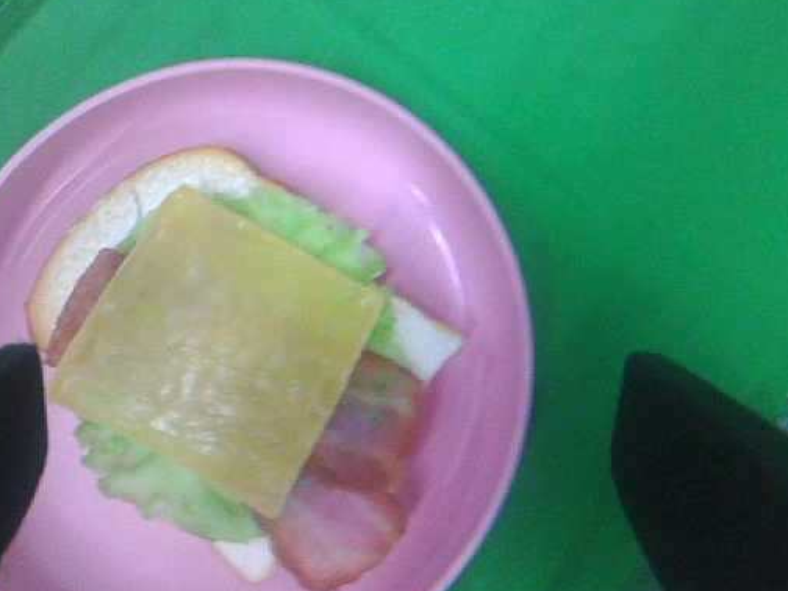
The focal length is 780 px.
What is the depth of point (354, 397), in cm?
26.9
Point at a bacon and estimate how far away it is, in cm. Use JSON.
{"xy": [333, 533], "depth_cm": 26.0}
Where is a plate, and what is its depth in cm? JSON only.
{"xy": [313, 128], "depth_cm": 30.4}
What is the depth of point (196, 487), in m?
0.265
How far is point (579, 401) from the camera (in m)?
0.310
